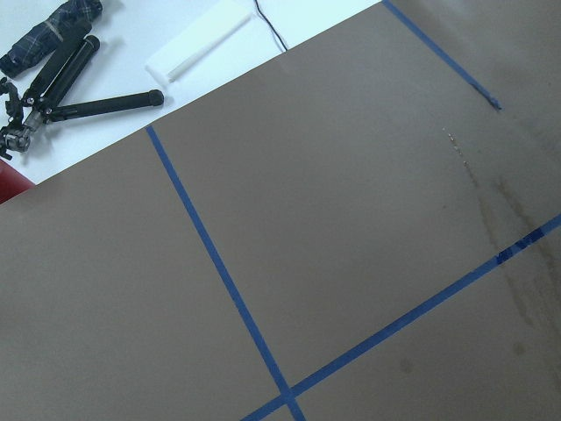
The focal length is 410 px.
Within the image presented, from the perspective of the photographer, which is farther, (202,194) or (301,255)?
(202,194)

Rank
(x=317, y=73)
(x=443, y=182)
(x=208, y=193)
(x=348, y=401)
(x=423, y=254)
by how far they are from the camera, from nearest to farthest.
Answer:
(x=348, y=401), (x=423, y=254), (x=443, y=182), (x=208, y=193), (x=317, y=73)

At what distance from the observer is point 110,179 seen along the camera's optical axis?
549mm

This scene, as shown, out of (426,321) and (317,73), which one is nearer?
(426,321)

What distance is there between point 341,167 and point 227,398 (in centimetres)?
29.7

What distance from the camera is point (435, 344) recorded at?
1.372 ft

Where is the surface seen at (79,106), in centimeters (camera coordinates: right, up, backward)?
(-34.5, 18.2, -69.7)

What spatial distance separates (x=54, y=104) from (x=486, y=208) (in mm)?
708

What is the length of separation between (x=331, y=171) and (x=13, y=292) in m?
0.420

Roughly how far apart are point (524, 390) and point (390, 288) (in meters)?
0.156

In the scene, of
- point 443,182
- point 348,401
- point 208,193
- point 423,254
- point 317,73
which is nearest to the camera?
point 348,401

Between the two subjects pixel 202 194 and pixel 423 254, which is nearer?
pixel 423 254

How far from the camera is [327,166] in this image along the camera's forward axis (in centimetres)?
51.7

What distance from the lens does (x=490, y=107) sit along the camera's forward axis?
0.523 m

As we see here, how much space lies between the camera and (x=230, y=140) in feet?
1.808

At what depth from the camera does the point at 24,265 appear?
512 mm

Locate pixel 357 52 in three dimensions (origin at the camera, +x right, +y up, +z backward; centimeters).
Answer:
(11.0, 23.1, -58.6)

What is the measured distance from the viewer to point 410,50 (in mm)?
576

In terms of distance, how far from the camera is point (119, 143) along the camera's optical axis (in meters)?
0.572

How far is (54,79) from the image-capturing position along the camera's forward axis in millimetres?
724

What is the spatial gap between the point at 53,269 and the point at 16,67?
499 mm

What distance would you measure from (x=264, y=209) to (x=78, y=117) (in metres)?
0.436

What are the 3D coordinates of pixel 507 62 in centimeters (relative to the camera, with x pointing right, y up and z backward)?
(30.6, 20.2, -54.7)
